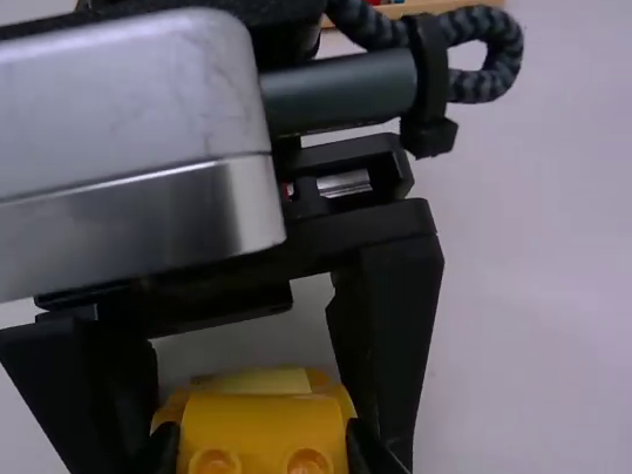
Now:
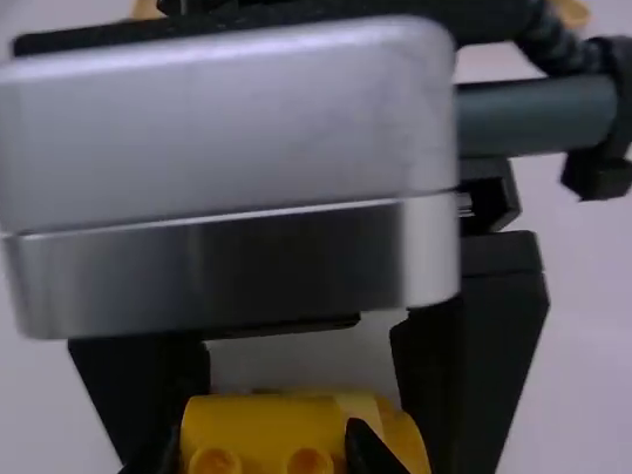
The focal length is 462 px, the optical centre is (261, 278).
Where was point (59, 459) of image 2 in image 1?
[28, 461]
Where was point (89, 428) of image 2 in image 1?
hidden
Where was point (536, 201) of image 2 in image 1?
[466, 166]
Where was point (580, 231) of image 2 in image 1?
[508, 189]
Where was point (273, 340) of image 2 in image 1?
[226, 325]
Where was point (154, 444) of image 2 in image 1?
on the gripper
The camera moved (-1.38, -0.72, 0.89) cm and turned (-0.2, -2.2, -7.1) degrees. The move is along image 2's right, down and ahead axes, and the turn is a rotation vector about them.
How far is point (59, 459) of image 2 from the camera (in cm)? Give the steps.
In image 1: (28, 461)
Lens distortion: small
With the camera's turn undone = (28, 461) rotated by (0.2, 2.2, 7.1) degrees = (30, 427)
Parallax in y = 427 - 459 = -32 px
Pixels from centre = 427 - 278 = 149 px
Depth = (focal length * move down - pixels from centre * move ahead) / parallax = (462 * (-0.72) - 149 * 0.89) / (-32) = (-332.64 - 132.61) / (-32) = -465.25 / (-32) = 14.5 cm
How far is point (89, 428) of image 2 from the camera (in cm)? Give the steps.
In image 1: hidden, so can't triangulate
Depth ≈ 15.4 cm
